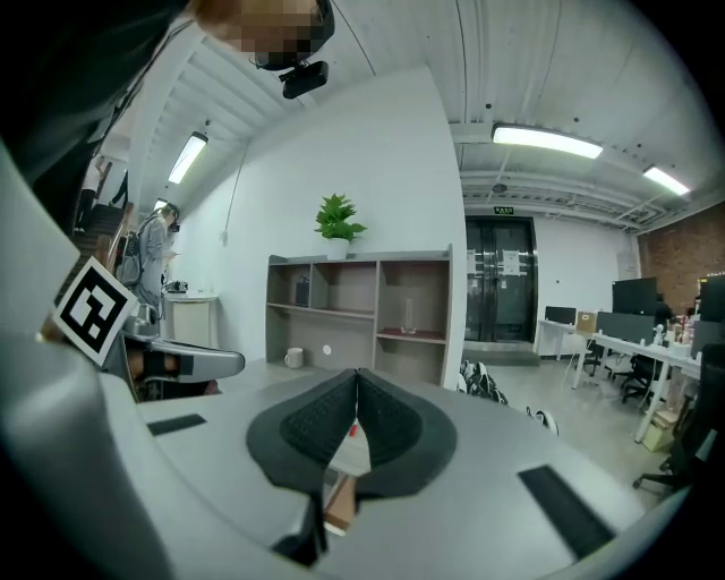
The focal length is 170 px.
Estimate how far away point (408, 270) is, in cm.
70.4
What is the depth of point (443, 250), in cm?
64.5
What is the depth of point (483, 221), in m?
2.854
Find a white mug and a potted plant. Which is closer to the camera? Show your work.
White mug: pixel (292, 359), depth ~ 80.9 cm
Potted plant: pixel (338, 209), depth ~ 65.4 cm
Compare the depths: 65.4 < 80.9
Answer: potted plant
